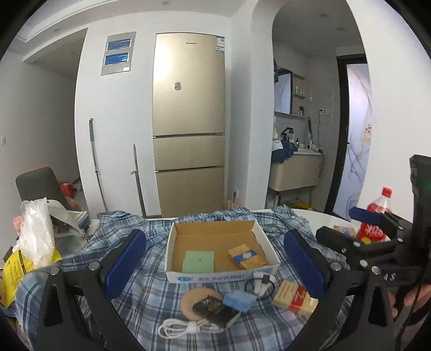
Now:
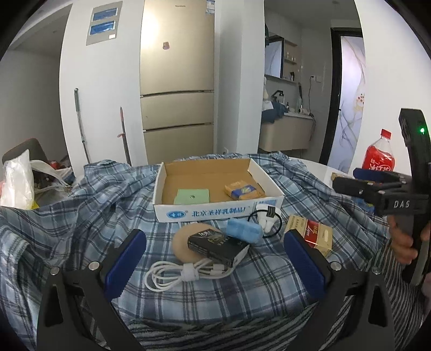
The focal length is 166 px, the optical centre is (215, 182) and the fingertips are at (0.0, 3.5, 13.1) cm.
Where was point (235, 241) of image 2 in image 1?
[230, 309]
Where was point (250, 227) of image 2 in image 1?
[242, 301]
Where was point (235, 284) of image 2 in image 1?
[227, 337]
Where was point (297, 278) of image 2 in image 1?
[279, 336]
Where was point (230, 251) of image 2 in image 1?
[225, 316]
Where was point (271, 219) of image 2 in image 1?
[265, 285]
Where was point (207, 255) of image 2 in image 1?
[207, 319]
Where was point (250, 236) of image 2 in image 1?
[242, 307]
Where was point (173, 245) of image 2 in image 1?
[181, 305]
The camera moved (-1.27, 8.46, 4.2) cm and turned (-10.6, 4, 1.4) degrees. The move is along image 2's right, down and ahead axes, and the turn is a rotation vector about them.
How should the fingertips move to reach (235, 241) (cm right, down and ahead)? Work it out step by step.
Match in image 1: (230, 309)
Lens distortion: too large to triangulate
Depth by eye ≈ 19.3 cm
Right of the camera ≈ 2.5 cm
Down from the camera ≈ 7.2 cm
Offset = (right, down, depth) - fingertips = (2.5, 7.2, 19.3) - (0.0, 3.5, 13.1) = (2.5, 3.7, 6.2) cm
If I closed now, would that point be between the fingertips? no
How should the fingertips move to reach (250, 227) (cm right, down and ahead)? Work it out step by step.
Match in image 1: (242, 301)
Lens distortion: too large to triangulate
Depth by eye ≈ 18.6 cm
Right of the camera ≈ 4.0 cm
Down from the camera ≈ 5.2 cm
Offset = (right, down, depth) - fingertips = (4.0, 5.2, 18.6) - (0.0, 3.5, 13.1) = (4.0, 1.7, 5.5) cm
If I closed now, would that point be between the fingertips? no
